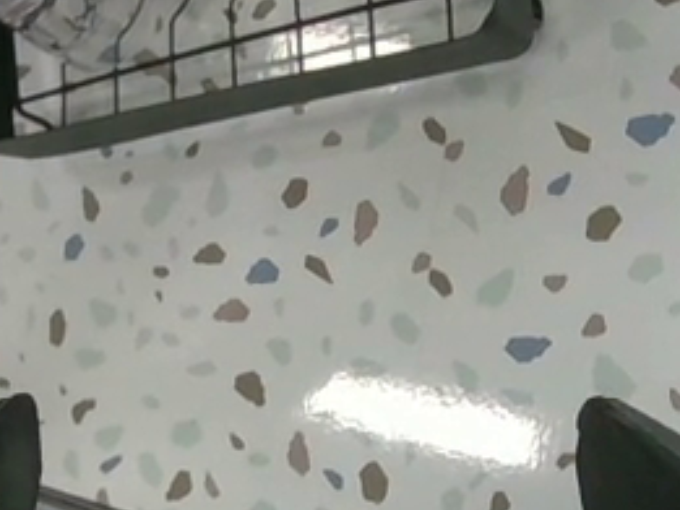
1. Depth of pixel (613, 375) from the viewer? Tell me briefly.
About 419 mm.
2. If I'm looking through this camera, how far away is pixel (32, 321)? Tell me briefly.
About 567 mm from the camera.
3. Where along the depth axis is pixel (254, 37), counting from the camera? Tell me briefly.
Its depth is about 497 mm.
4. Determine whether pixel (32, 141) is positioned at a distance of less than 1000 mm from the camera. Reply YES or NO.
YES
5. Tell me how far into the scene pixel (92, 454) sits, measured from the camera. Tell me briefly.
Close to 547 mm.
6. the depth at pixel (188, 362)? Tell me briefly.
517 mm from the camera.
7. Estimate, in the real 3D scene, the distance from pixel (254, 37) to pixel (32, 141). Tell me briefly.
The distance is about 116 mm.
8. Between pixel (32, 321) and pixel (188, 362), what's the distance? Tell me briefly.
Approximately 109 mm.
